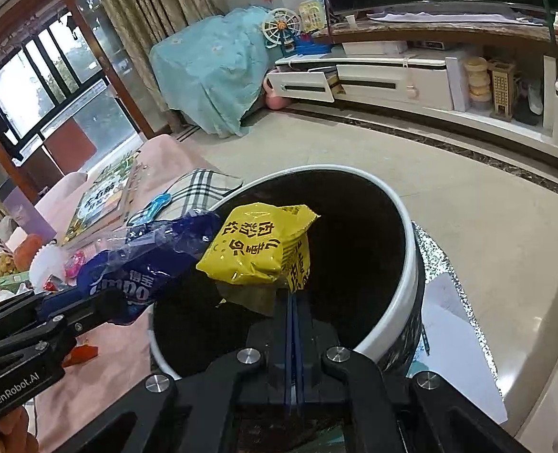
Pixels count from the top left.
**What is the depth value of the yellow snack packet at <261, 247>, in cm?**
12.4 centimeters

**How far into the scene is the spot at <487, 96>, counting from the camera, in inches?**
30.1 inches

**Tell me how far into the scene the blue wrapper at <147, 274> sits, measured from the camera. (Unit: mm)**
158 millimeters

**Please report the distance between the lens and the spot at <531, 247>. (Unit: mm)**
552 millimeters

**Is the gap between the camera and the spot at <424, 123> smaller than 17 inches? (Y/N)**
N

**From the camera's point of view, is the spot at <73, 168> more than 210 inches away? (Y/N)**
N

